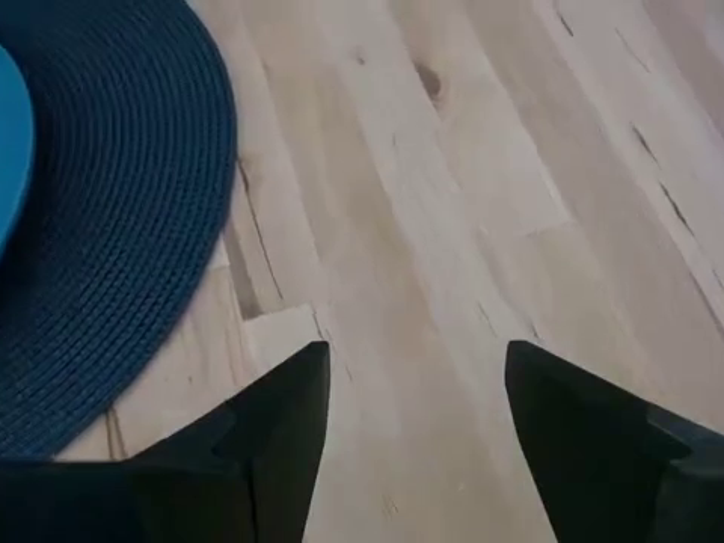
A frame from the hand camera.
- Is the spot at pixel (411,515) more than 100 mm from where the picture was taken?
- Yes
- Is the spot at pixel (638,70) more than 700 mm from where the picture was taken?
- No
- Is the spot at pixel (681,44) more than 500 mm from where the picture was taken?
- No
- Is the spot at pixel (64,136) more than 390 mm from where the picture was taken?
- No
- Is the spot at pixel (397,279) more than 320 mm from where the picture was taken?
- No
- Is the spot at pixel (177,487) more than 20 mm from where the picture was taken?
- Yes
